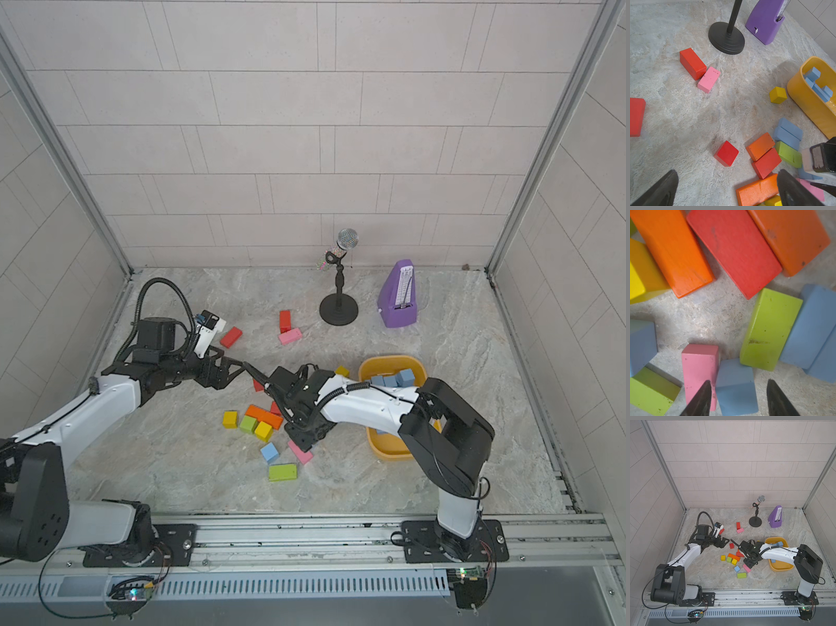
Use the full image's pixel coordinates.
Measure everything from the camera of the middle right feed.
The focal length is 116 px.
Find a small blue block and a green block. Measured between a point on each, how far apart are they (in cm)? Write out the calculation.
Small blue block: at (736, 395), depth ≈ 8.8 cm
Green block: at (770, 327), depth ≈ 8.9 cm
Gap in the image plane ≈ 5.4 cm
Depth gap = 8.9 - 8.8 = 0.1 cm
Distance = sqrt(gap in the image plane^2 + depth gap^2) = sqrt(5.4^2 + 0.1^2) = 5.4 cm
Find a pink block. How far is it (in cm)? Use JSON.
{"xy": [698, 366], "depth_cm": 9.7}
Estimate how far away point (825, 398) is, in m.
0.128
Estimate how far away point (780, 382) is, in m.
0.122
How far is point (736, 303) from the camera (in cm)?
9.7
